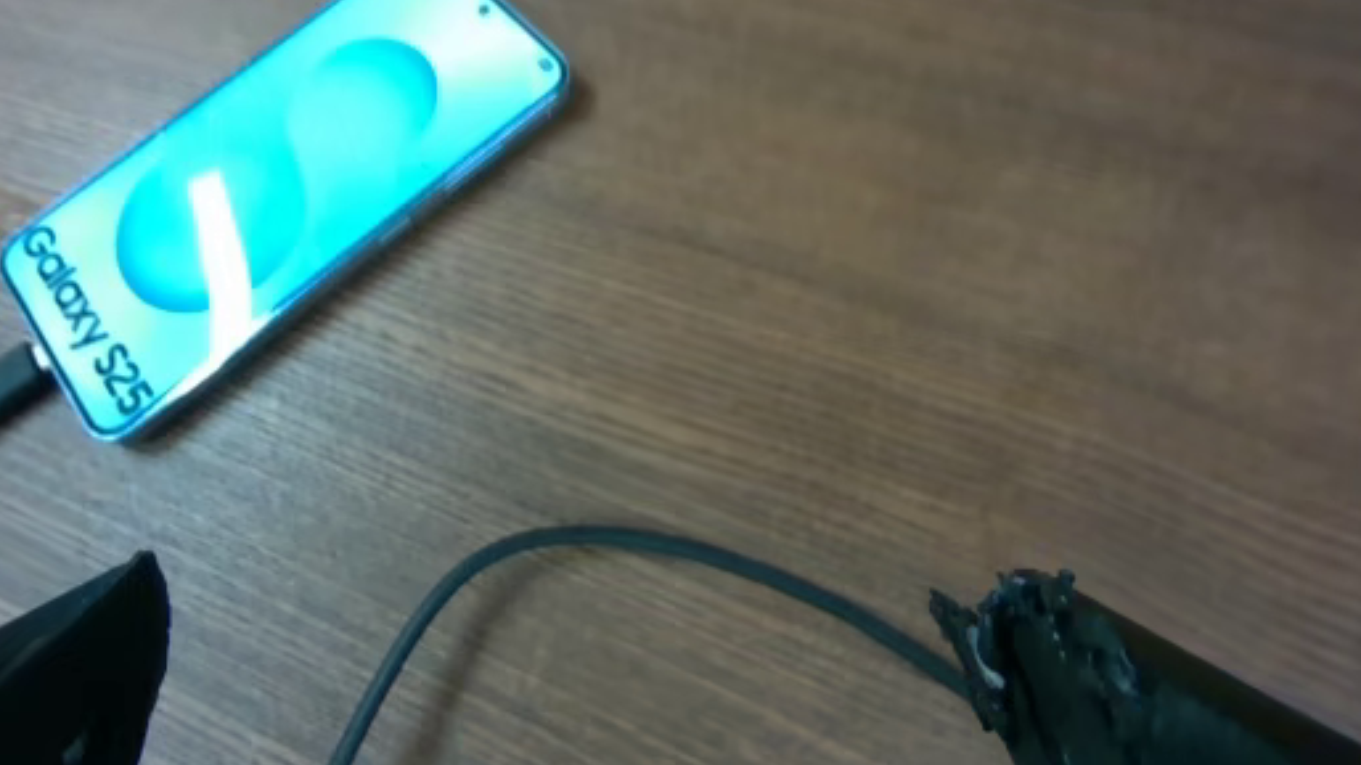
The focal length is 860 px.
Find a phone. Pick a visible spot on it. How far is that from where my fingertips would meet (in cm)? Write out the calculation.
Where the fingertips would meet: pixel (580, 612), depth ~ 9.5 cm
Phone: pixel (215, 228), depth ~ 21.4 cm
Forward = object depth - fingertip depth = 21.4 - 9.5 = 11.9 cm
Right of the fingertips ~ -9.1 cm
Down from the fingertips ~ -5.2 cm
Total distance = sqrt(forward**2 + right**2 + down**2) = sqrt(11.9**2 + (-9.1)**2 + (-5.2)**2) = 15.9 cm
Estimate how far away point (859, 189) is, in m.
0.208
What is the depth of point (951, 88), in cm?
21.4
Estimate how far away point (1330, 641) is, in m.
0.164
